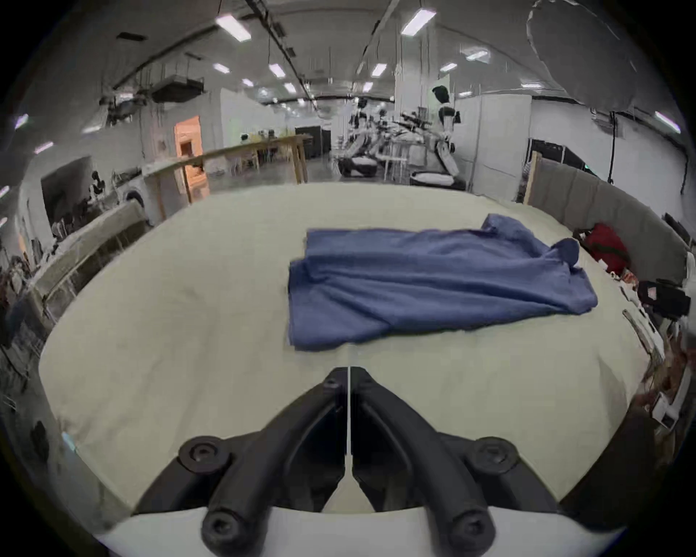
Operator: Which one is less deep in the scene, the point at [332, 186] or the point at [457, 382]?
A) the point at [332, 186] B) the point at [457, 382]
Robot: B
Operator: For the point at [377, 178] and the point at [364, 273], how much farther from the camera is the first?
A) 73 in B) 43 in C) 124 in
Robot: C
Operator: Could you estimate how far the point at [351, 232] is from the camera?
A) 16 in B) 4 in C) 2 in D) 8 in
Robot: A
Operator: How far is it from the point at [335, 159] over to the point at [332, 186]?
A) 124 in B) 69 in
Robot: A
Operator: So how far away from us is the point at [469, 119] in this picture?
A) 93 in B) 64 in C) 136 in
Robot: A
Operator: Kindly provide the distance between the point at [364, 273] and the point at [457, 382].
A) 11 in B) 7 in C) 17 in
Robot: B
